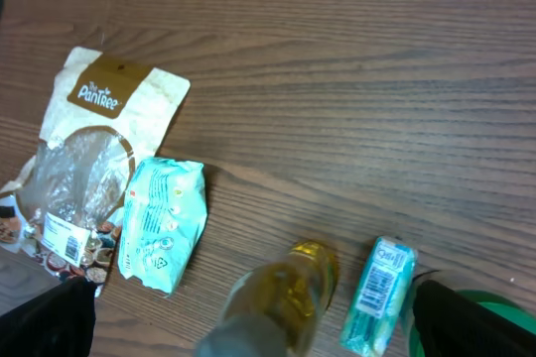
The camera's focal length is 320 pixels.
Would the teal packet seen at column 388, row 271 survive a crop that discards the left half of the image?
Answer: Yes
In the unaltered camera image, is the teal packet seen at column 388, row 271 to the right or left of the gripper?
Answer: Right
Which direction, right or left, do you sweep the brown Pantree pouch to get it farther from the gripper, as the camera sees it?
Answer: Left
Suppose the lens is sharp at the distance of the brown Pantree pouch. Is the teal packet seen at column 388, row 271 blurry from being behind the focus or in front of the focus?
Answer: In front of the focus
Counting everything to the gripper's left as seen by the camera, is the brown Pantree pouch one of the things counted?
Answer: Yes
